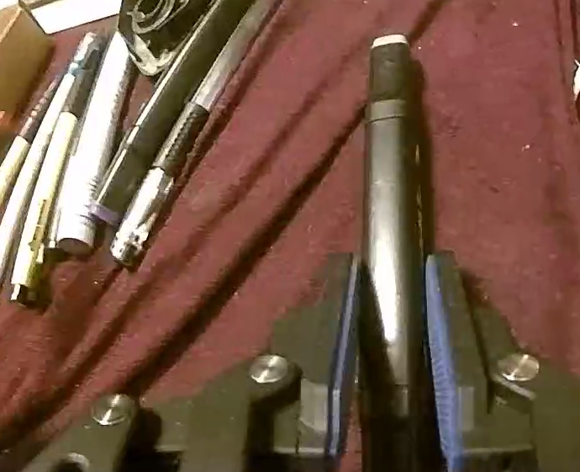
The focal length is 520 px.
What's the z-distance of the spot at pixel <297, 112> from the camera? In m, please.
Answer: 0.176 m
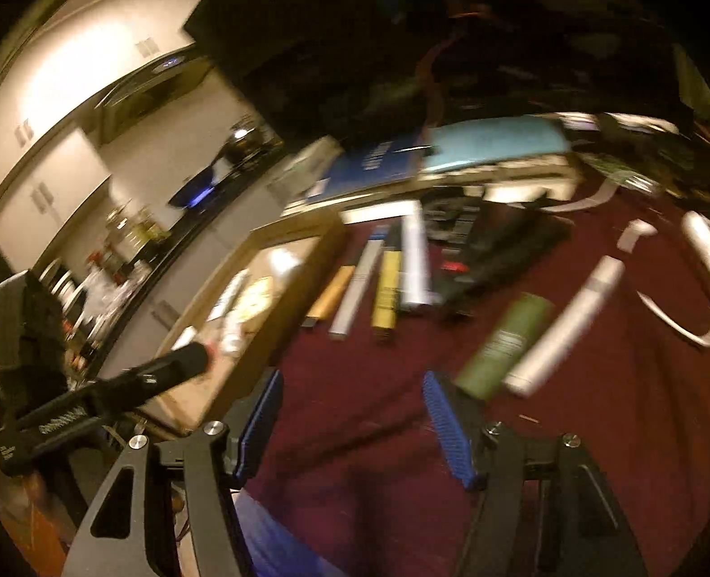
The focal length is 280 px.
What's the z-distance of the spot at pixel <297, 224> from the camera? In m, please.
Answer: 0.390 m
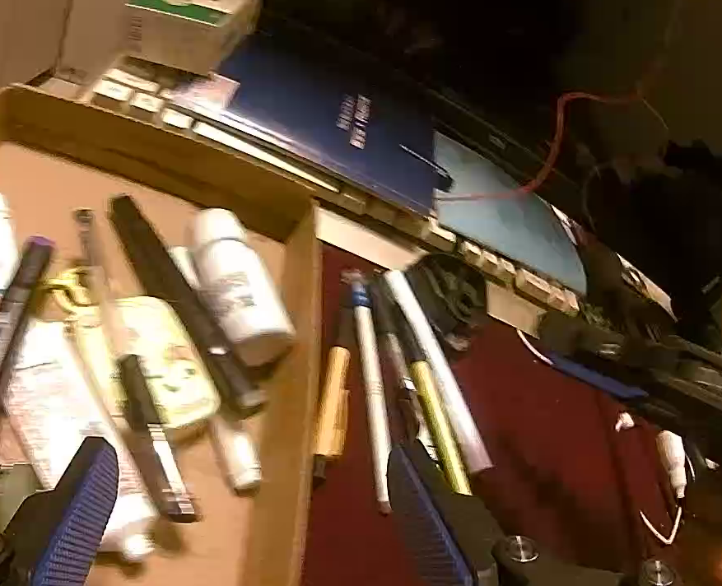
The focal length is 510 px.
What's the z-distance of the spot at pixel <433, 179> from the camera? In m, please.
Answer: 0.374 m
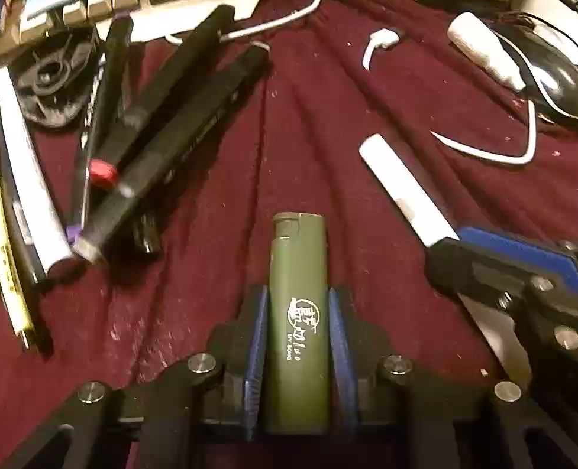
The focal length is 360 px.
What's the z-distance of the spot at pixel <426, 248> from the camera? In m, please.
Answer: 0.139 m
